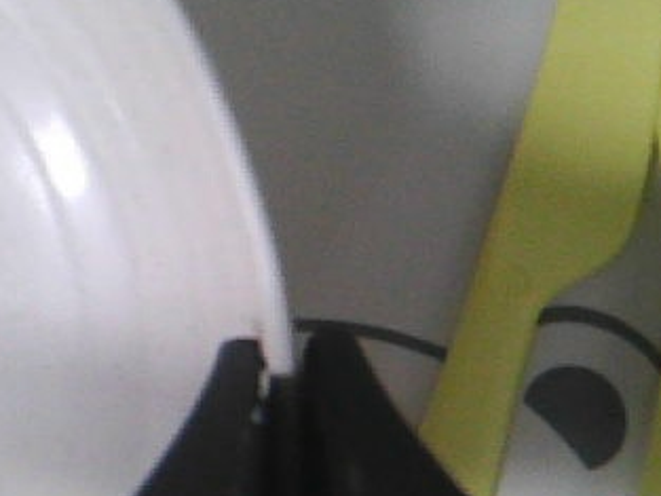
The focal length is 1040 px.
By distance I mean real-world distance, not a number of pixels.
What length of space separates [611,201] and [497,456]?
47 mm

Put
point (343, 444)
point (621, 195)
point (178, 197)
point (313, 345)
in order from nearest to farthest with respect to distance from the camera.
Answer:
point (343, 444)
point (313, 345)
point (178, 197)
point (621, 195)

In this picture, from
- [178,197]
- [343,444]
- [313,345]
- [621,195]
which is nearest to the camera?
[343,444]

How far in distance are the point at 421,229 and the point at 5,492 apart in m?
0.083

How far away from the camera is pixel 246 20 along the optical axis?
7.86 inches

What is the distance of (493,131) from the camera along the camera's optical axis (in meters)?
0.188

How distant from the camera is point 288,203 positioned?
196 mm

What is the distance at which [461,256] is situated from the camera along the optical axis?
0.188m

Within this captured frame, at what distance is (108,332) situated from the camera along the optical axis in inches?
5.86

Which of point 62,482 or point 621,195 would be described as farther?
point 621,195

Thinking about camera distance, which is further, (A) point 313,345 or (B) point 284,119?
(B) point 284,119

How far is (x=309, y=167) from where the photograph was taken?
196 millimetres

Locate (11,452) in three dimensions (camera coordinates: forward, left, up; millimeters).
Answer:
(153, 46, -29)

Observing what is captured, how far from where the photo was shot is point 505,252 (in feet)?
0.603

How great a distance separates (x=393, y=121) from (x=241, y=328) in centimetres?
7.0

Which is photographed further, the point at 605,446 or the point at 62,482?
the point at 605,446

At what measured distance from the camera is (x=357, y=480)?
0.280ft

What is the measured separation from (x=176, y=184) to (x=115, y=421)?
0.035 m

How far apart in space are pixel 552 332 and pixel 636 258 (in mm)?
19

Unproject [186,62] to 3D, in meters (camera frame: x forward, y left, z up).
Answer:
(0.137, 0.019, 0.025)

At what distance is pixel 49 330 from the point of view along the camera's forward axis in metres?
0.151

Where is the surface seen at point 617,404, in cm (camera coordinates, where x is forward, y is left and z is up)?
(18.1, -4.8, -2.6)

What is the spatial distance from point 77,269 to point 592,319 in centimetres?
8.7
